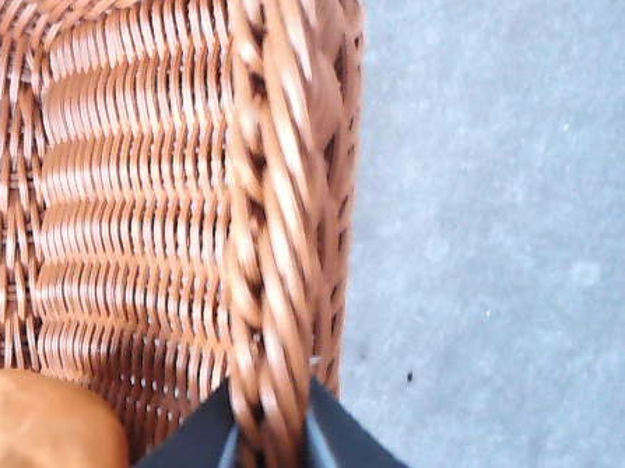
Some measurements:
### Is pixel 506,30 in excess of 600 mm from the lens? Return JSON.
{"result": false}

### Estimate how far from the lens pixel 154,78 is. Use millimeters. Return JSON.
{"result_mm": 210}

### Measured from the camera, is pixel 393,383 farther than pixel 13,90? Return JSON.
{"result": true}

### how far between pixel 13,90 and pixel 350,275
Use millimeters. Return JSON.
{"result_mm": 166}

### Looking at this photo, what's the depth of pixel 422,323? Use millimeters. Return JSON.
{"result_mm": 285}

### Pixel 350,203 and pixel 350,275: which one is nearer to the camera? Return JSON.
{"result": "pixel 350,203"}

